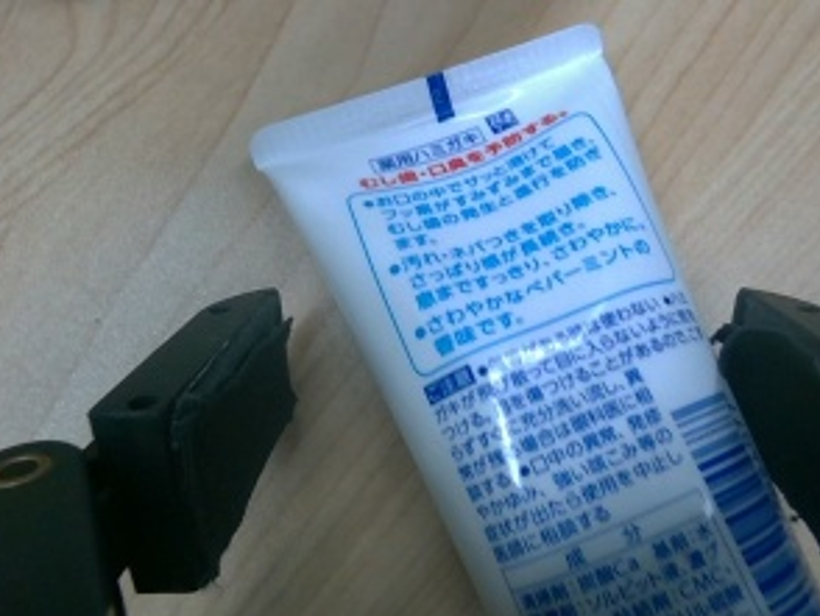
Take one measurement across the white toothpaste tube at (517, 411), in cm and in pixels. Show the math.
Physical size ≈ 4.3 cm
Edge pixels: (413, 453), (703, 338)
Apparent size = √((703 − 413)² + (453 − 338)²) = 312 px
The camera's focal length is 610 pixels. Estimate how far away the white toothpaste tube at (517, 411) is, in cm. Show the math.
Distance from the camera = focal length × physical size / apparent size = 610 × 4.3 / 312 = 8.4 cm
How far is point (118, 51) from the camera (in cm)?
10.9
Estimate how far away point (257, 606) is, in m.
0.10
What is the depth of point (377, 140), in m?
0.10
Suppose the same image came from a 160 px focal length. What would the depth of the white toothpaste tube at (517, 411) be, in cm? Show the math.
Distance from the camera = focal length × physical size / apparent size = 160 × 4.3 / 312 = 2.2 cm
